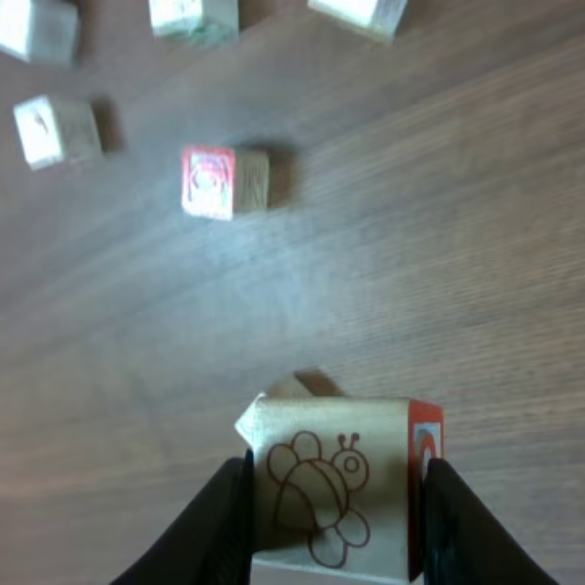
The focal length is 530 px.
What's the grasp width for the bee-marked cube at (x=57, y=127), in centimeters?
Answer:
4.0
